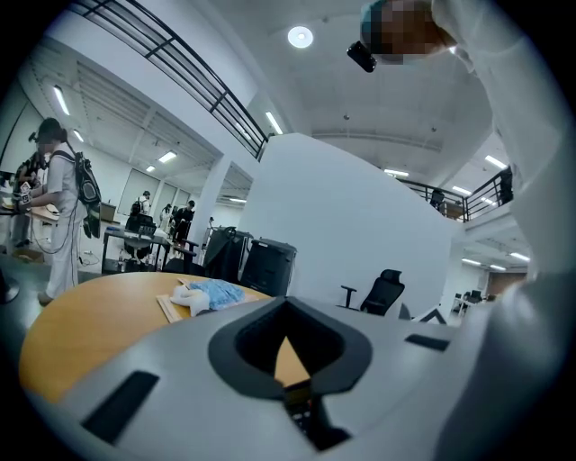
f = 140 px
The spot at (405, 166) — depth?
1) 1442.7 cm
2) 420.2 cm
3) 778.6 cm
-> 2
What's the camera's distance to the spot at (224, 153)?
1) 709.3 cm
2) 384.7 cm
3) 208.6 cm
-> 3
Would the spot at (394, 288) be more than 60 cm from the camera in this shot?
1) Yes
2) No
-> 1
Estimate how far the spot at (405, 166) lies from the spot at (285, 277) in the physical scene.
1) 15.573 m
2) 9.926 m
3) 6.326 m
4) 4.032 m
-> 3
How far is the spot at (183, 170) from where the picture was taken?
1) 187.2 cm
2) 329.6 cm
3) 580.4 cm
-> 2
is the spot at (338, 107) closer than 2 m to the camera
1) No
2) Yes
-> 1
